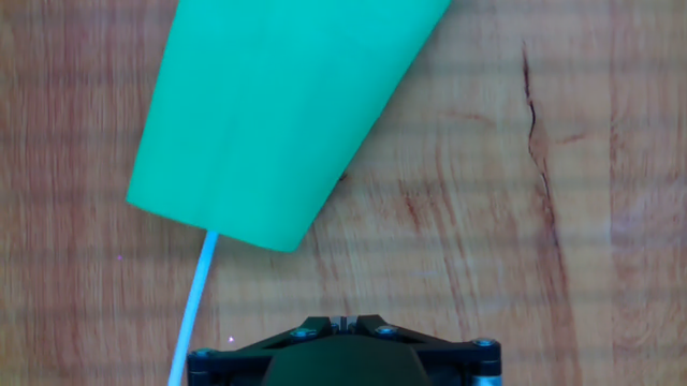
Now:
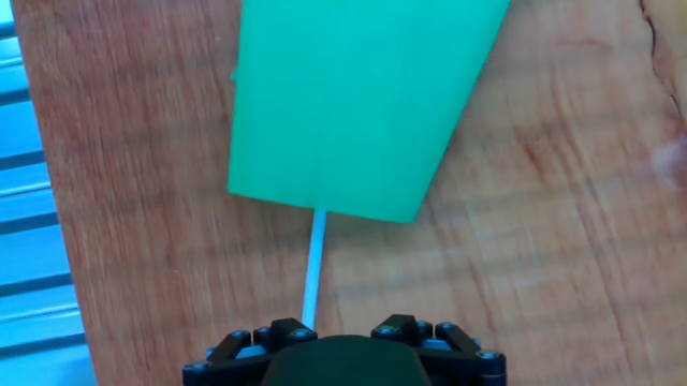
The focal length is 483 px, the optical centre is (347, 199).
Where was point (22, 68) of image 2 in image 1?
out of view
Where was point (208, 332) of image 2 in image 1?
[95, 326]
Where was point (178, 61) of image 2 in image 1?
[107, 75]
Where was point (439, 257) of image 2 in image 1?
[317, 287]
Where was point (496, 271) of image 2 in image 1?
[366, 307]
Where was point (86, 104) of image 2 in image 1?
[18, 100]
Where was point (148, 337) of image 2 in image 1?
[39, 321]
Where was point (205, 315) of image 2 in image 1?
[94, 309]
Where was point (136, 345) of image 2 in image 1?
[27, 327]
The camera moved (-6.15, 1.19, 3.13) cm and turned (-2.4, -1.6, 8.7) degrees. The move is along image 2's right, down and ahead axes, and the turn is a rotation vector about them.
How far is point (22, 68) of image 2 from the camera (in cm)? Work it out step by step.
In image 1: out of view, so can't triangulate
Depth by eye ≈ 30.5 cm
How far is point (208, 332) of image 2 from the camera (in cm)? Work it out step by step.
In image 1: (95, 326)
Lens distortion: small
Without the rotation = (95, 326) rotated by (2.4, 1.6, -8.7) degrees = (135, 338)
Disparity in x = 135 − 208 = -73 px
Pixels from centre = 135 − 347 = -212 px
Depth = (focal length × move right − pixels from centre × move ahead) ÷ disparity = (483 × (-6.15) − (-212) × 3.13) ÷ (-73) = (-2970.45 − (-663.56)) ÷ (-73) = -2306.89 ÷ (-73) = 31.6 cm
